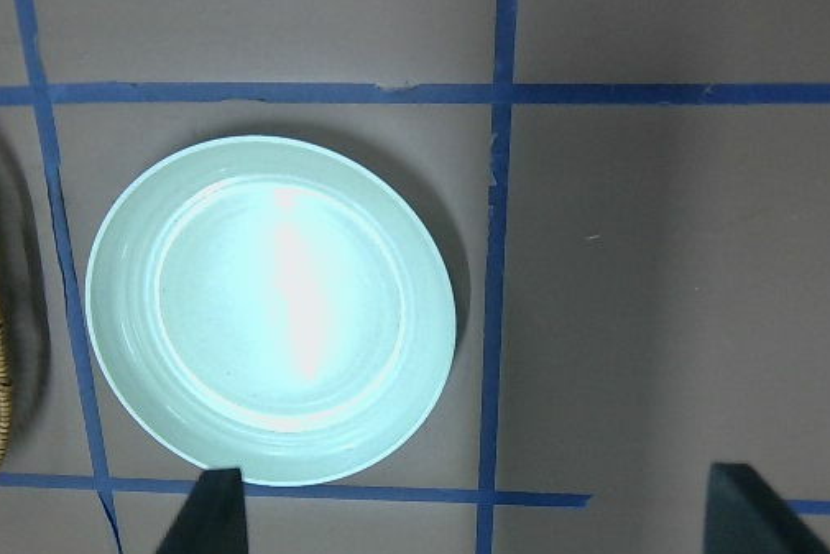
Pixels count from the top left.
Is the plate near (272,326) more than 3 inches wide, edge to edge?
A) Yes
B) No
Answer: A) Yes
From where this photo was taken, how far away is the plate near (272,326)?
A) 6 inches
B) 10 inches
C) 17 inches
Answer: C) 17 inches
